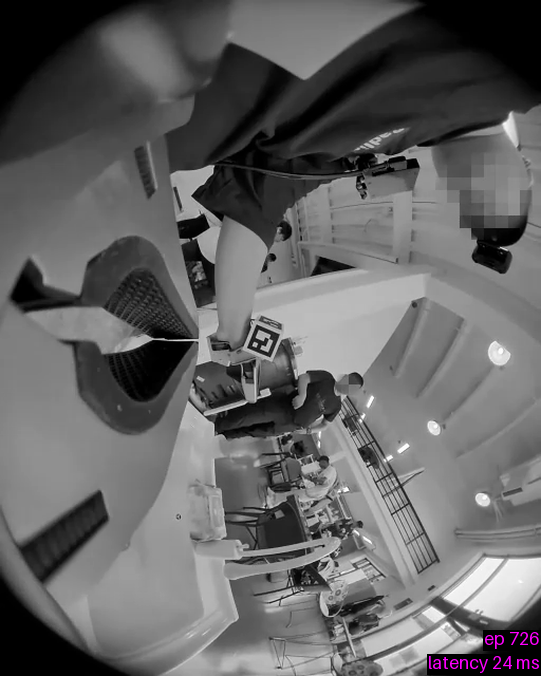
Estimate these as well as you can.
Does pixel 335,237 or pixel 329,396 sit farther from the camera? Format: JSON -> {"result": "pixel 335,237"}
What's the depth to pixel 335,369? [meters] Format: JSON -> {"result_m": 3.04}
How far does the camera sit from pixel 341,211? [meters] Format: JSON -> {"result_m": 2.07}
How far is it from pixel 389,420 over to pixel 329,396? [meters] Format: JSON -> {"result_m": 7.33}
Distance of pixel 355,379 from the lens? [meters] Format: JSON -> {"result_m": 1.38}
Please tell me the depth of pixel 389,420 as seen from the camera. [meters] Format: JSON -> {"result_m": 5.95}
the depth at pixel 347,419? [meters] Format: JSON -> {"result_m": 5.85}
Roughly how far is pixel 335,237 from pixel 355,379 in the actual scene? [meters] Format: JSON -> {"result_m": 2.59}
